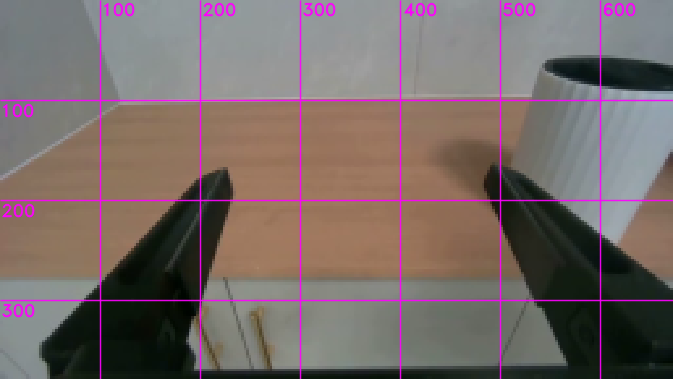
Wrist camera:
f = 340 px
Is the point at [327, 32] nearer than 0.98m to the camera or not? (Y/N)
Y
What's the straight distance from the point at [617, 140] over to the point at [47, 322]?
0.675m
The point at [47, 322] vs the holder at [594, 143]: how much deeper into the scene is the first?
0.114m
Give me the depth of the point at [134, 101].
0.848m
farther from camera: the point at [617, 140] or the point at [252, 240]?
the point at [252, 240]
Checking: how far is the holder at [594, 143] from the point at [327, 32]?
0.599m
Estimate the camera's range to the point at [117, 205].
0.480m
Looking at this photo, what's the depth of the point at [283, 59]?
0.792m
